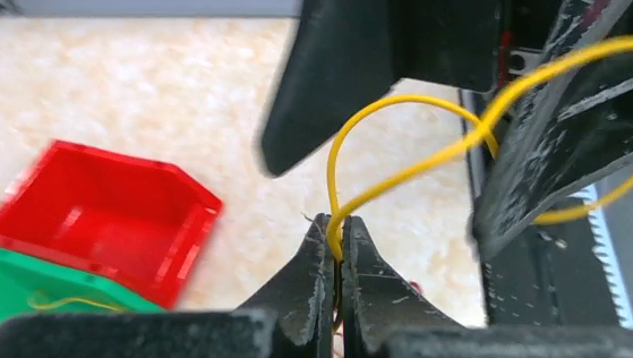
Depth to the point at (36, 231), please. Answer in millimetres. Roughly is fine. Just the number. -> 503
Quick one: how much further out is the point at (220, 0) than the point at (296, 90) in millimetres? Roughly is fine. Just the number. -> 642
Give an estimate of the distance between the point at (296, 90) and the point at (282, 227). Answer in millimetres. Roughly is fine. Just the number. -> 386
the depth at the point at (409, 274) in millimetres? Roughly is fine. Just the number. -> 483
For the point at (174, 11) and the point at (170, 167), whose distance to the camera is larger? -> point at (174, 11)
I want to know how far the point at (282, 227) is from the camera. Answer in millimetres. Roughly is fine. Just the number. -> 523
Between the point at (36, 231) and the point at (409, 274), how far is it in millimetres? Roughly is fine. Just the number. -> 375
